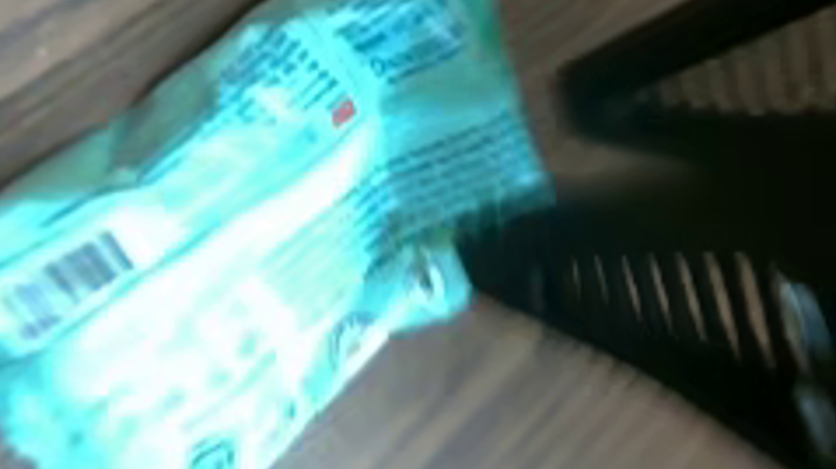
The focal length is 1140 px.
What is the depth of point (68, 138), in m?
0.21
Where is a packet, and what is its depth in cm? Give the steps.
Location: (166, 295)
Endpoints: (164, 84), (354, 374)
Apparent size = sqrt((354 - 164)^2 + (374 - 84)^2) = 347 px
Real size ≈ 6.7 cm
Depth = focal length * real size / apparent size = 1140 * 6.7 / 347 = 22.0 cm
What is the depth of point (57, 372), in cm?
19.9
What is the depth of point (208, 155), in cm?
20.1
